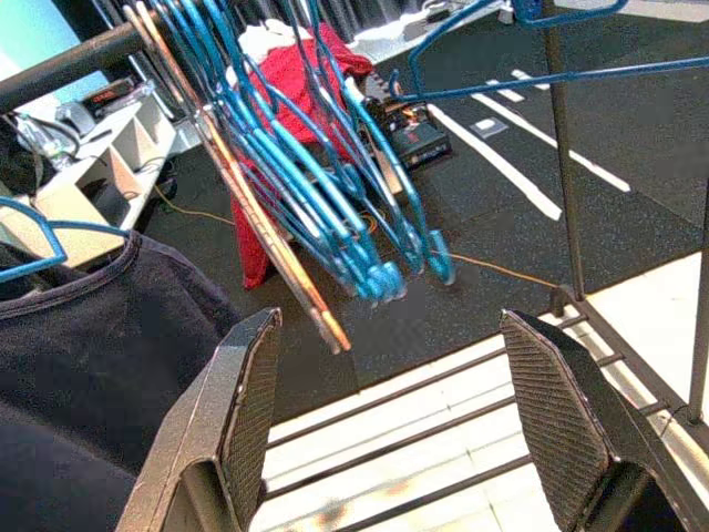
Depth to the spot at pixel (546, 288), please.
38.9 inches
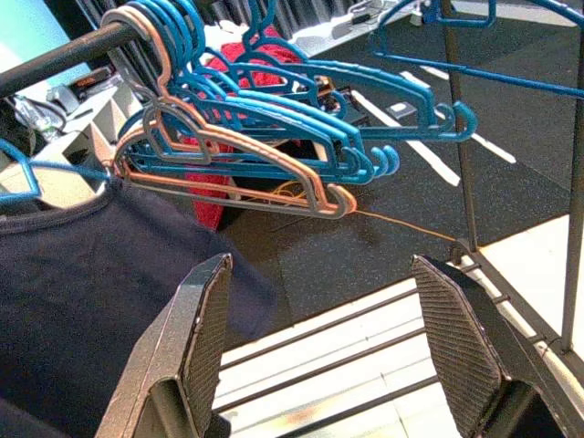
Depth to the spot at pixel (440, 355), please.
3.8 inches
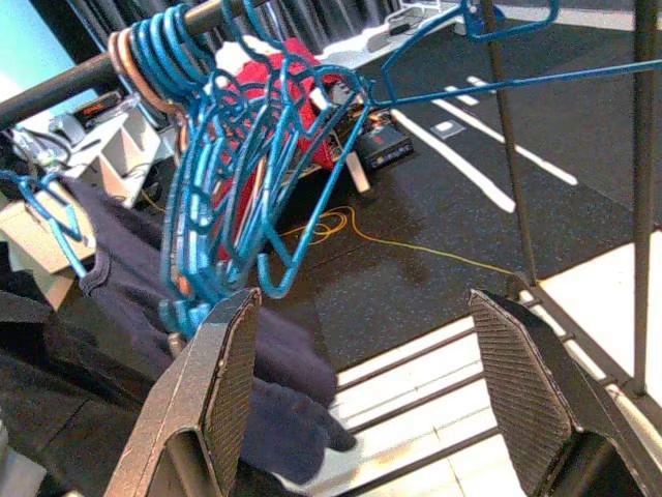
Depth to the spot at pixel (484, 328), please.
4.2 inches
